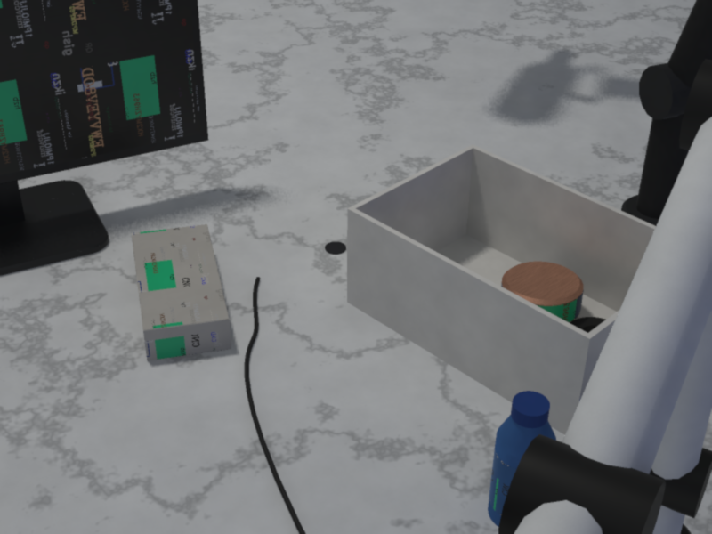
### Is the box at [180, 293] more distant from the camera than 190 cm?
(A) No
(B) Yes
A

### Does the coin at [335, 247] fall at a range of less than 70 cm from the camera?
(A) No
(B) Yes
A

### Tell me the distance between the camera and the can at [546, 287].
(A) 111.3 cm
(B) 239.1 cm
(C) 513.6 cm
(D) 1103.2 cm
A

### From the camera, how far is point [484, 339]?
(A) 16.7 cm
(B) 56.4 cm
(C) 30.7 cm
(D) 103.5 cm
D

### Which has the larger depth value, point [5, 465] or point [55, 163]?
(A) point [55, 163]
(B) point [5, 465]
A

